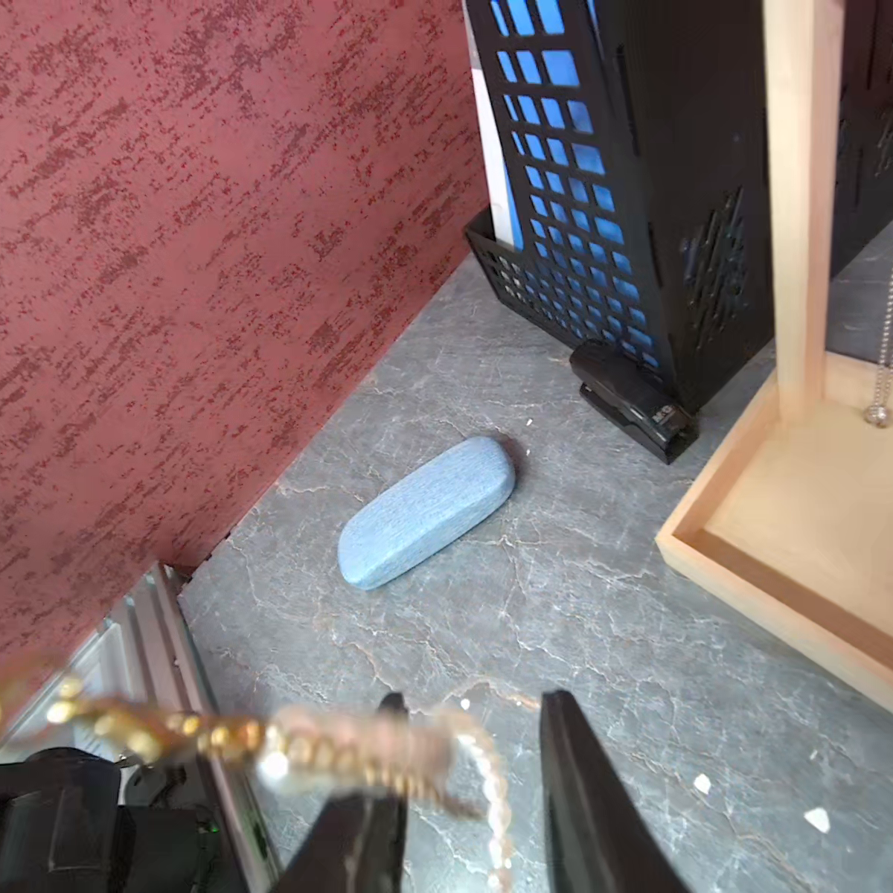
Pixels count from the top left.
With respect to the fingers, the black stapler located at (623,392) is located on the right.
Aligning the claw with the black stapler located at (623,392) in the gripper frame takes 0.103 m right and 0.044 m down.
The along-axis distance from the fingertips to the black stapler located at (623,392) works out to 0.268 m.
